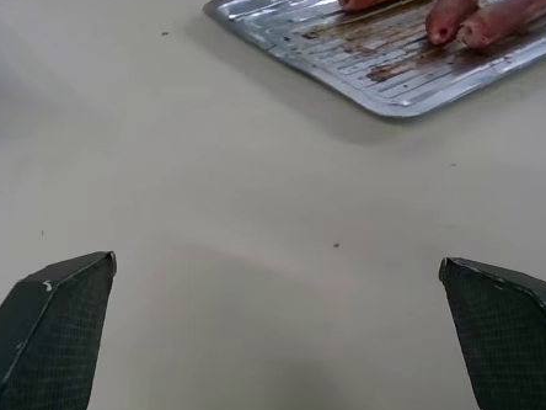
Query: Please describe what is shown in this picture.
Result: The picture shows a pale surface with a ridged metallic tray holding reddish, sausage-like items near the top right, and two dark gripper fingers at the lower left and right edges.
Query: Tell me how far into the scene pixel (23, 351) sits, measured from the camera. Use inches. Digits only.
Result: 2.3
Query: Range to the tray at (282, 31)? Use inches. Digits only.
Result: 10.1
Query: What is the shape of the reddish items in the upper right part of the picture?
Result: Elongated and roughly cylindrical
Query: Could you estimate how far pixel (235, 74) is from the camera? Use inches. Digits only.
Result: 9.1
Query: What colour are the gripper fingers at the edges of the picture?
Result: The gripper fingers are black.
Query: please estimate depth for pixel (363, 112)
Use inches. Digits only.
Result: 8.3
